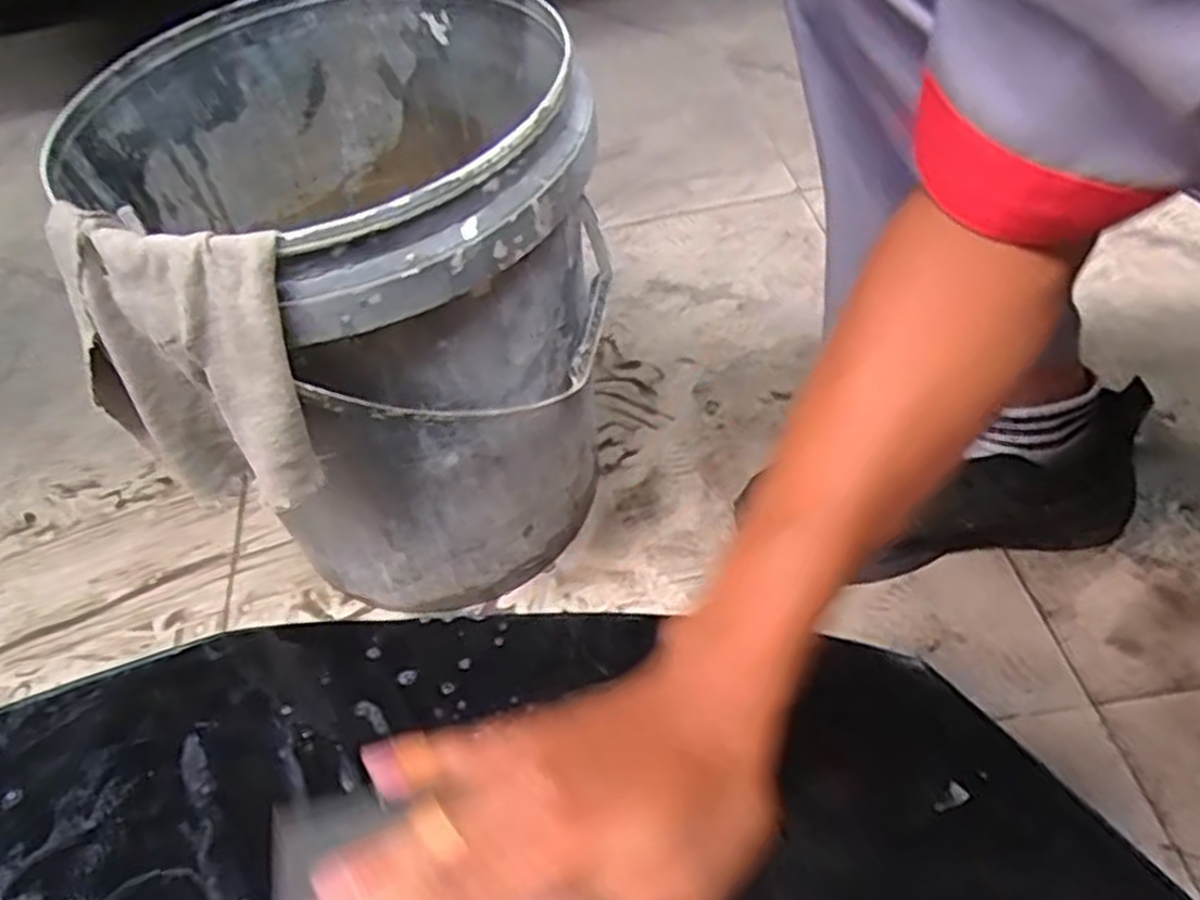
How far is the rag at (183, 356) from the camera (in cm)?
46.0
